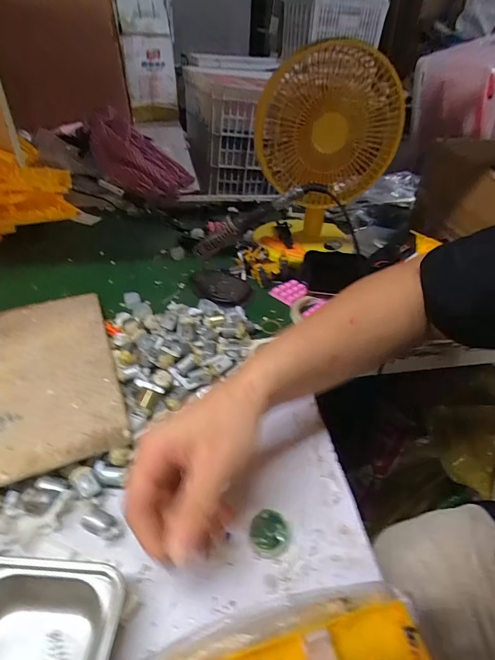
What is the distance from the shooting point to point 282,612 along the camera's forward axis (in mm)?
247

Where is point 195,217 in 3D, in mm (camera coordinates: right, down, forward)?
(-115, -252, 822)

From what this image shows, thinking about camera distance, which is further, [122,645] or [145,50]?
[145,50]

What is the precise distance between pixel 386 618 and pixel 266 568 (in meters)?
0.09

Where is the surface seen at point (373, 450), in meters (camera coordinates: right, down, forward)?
(0.314, 0.299, 0.912)

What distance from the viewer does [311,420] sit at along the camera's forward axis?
406mm

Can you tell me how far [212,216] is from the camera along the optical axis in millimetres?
810

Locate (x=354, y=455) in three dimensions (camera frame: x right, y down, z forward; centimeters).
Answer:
(26.7, 31.2, 91.5)

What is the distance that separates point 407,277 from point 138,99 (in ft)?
4.58

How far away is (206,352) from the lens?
1.444 ft

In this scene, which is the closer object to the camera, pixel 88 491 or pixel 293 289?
pixel 88 491

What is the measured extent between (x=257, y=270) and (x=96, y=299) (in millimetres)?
249

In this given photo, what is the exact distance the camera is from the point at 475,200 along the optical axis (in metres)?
0.57

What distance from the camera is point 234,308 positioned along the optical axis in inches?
20.82

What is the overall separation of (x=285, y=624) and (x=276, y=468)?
0.466ft

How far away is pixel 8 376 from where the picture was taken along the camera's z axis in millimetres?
403

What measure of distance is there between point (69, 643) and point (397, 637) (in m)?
0.22

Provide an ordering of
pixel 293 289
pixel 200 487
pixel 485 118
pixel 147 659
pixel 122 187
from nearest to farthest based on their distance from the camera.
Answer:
pixel 200 487, pixel 147 659, pixel 293 289, pixel 122 187, pixel 485 118

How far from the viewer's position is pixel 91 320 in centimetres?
48.9

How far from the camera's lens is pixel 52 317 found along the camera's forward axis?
1.628ft

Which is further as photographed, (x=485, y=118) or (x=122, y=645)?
(x=485, y=118)

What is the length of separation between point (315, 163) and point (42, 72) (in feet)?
2.54

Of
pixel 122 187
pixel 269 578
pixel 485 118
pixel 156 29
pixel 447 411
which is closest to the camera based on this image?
pixel 269 578
